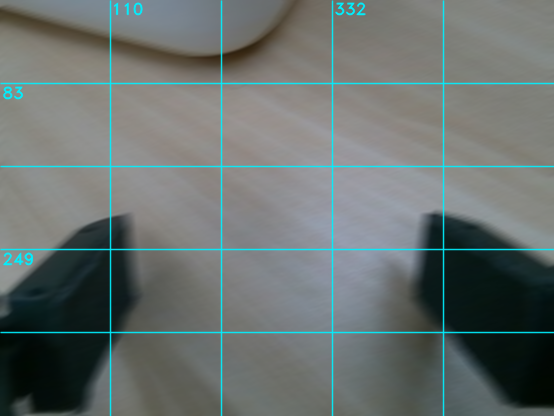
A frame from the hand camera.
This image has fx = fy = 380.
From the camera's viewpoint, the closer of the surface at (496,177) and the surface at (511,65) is the surface at (496,177).
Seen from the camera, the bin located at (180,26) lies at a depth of 13.1 cm.
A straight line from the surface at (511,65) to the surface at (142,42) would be 14.7 cm long.
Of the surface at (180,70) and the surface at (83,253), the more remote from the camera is the surface at (180,70).
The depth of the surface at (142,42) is 14.1 cm.
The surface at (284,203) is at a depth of 12.1 cm.
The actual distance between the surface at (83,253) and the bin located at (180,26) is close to 9.8 cm.
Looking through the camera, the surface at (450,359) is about 10.3 cm away.
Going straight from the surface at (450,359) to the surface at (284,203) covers 6.2 cm.
